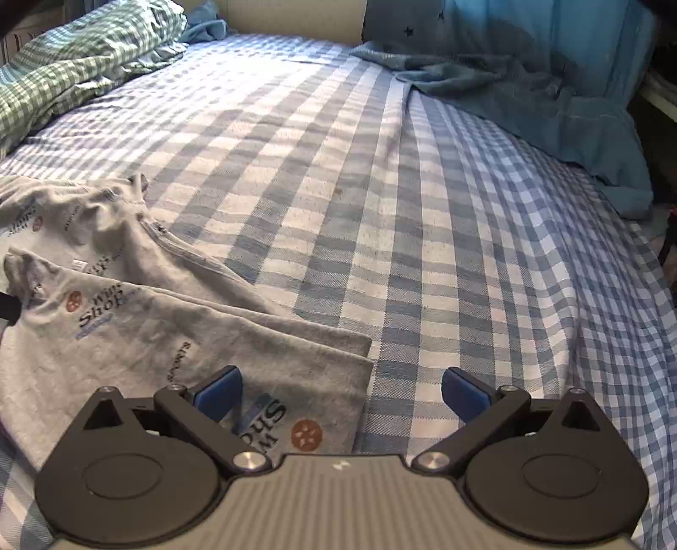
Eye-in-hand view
How much further away from here is the blue blanket near (550,97) than the leg cuffs near (360,372) in centimeters? No need to be exact. Say it as you would aloud.
=> fifty centimetres
the spot at (385,444) further than 7.5 centimetres from cam
(yes/no)
=> yes
10 centimetres — is the pant legs near (148,330) closer than that to the camera? (yes/no)
=> no
Find the real distance, not the image one, between the pant legs near (148,330) and the leg cuffs near (360,372). [centimeters] No need to be exact. Say it as you would aloud.
=> thirteen centimetres
What's nearer the camera in this picture, the spot at (522,317) or the spot at (534,226)?
=> the spot at (522,317)
